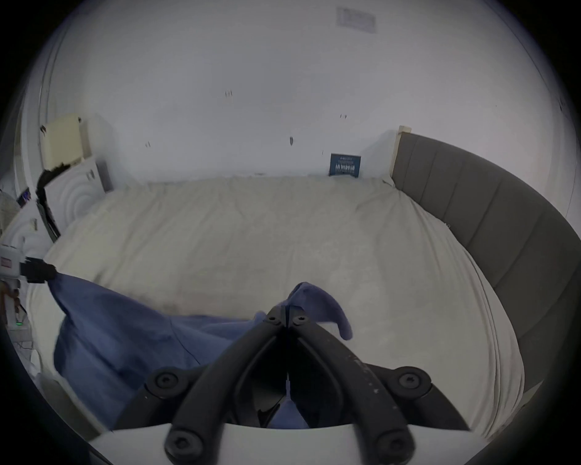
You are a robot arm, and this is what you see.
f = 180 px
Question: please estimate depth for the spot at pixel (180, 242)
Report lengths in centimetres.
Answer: 42.5 cm

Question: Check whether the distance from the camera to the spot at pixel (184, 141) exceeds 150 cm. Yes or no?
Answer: no

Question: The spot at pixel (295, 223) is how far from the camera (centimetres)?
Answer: 50.5 cm

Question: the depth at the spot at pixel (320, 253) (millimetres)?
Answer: 402 mm

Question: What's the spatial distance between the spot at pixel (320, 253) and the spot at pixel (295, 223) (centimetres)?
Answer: 14.0 cm

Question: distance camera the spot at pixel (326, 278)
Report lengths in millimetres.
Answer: 346 mm

